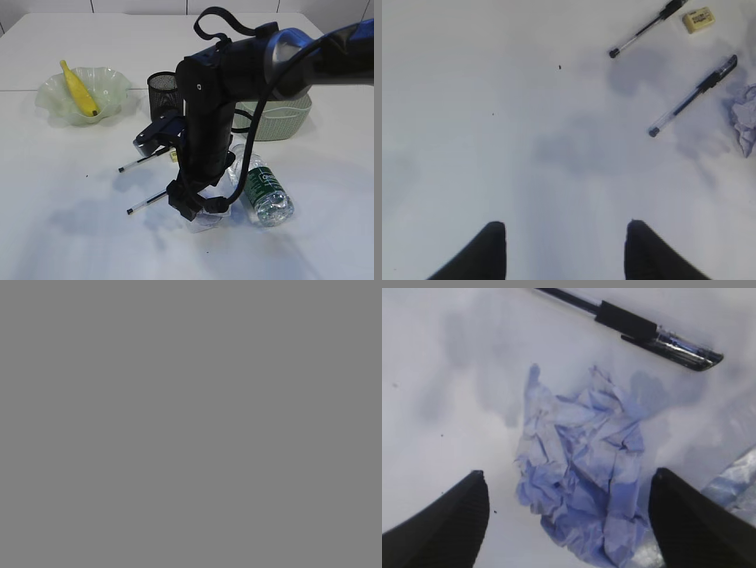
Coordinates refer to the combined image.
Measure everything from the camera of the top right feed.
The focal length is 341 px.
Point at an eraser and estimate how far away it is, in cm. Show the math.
Location: (699, 19)
Edges: (685, 26), (712, 12)
Size in pixels = √((712 - 685)² + (26 - 12)²) = 30 px
True size ≈ 3.7 cm
Depth = focal length × true size / size in pixels = 341 × 3.7 / 30 = 42.1 cm
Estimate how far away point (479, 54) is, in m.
0.352
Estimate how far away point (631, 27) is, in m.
0.396
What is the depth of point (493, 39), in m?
0.359
